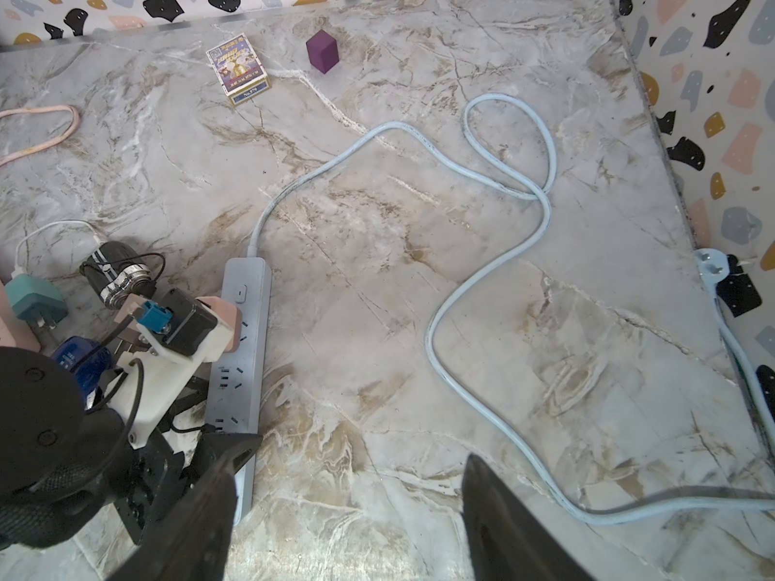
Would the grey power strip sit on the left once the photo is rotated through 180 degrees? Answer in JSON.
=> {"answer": "no"}
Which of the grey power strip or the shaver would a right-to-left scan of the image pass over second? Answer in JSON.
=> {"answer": "the shaver"}
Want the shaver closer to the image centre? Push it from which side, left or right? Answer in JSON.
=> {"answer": "left"}
